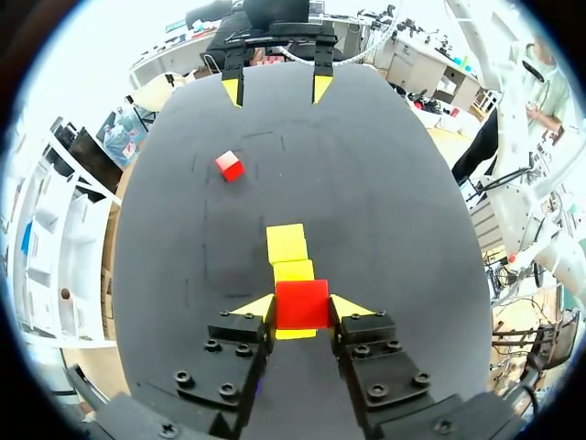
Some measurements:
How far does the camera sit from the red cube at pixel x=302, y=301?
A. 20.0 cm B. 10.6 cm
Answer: B. 10.6 cm
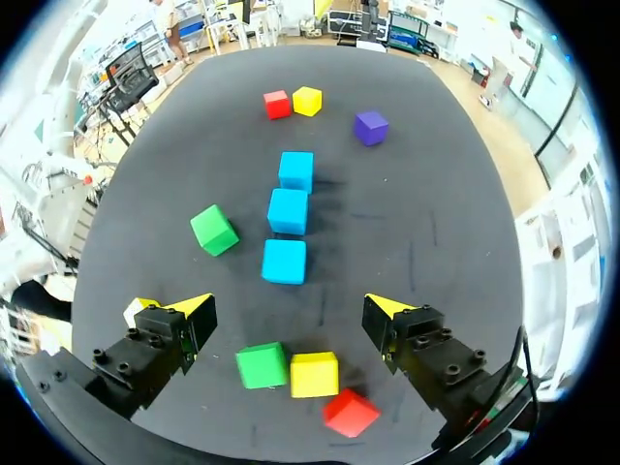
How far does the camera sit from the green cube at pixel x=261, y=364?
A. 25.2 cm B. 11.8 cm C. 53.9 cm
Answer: B. 11.8 cm
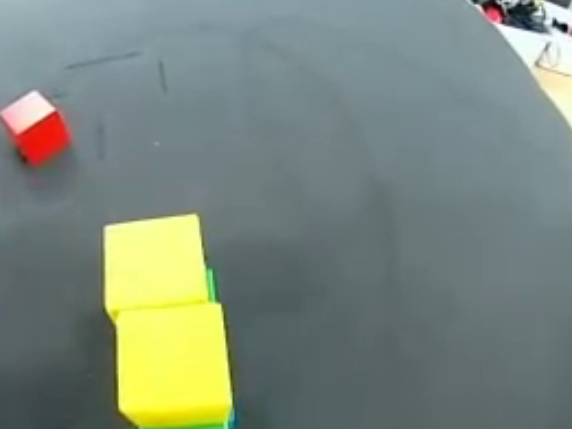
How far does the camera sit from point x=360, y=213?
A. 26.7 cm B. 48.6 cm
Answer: A. 26.7 cm
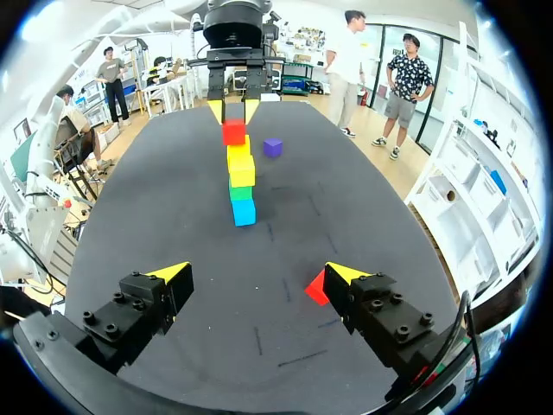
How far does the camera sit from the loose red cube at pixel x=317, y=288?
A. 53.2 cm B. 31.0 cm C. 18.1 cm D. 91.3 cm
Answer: C. 18.1 cm
